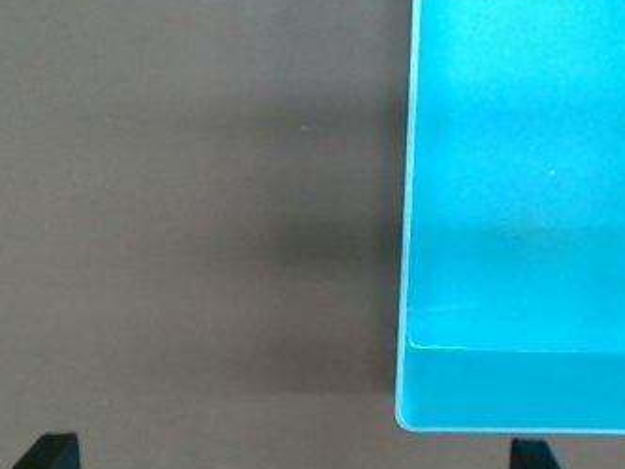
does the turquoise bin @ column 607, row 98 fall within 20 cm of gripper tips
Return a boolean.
False
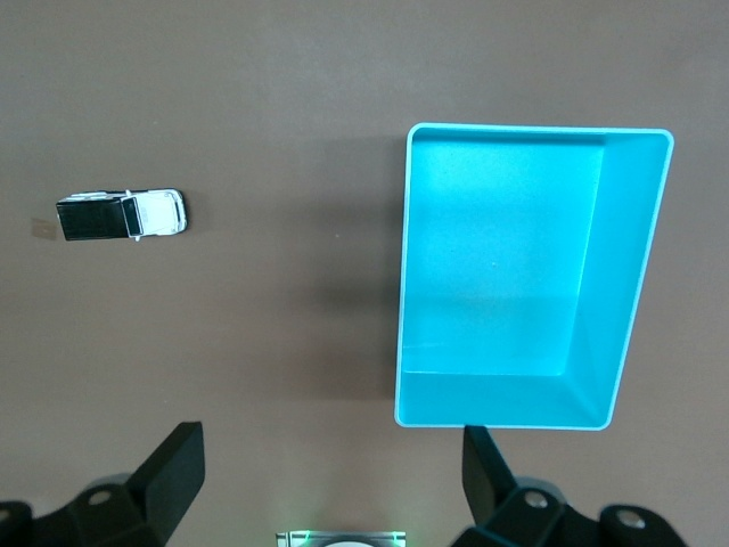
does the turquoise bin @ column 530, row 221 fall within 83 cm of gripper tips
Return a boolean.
True
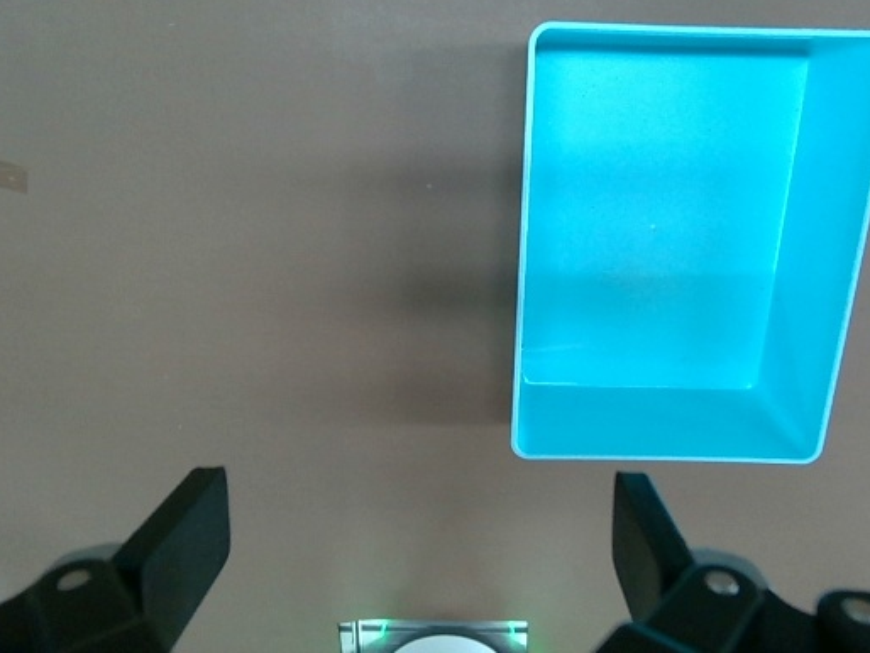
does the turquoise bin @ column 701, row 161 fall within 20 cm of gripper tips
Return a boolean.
False
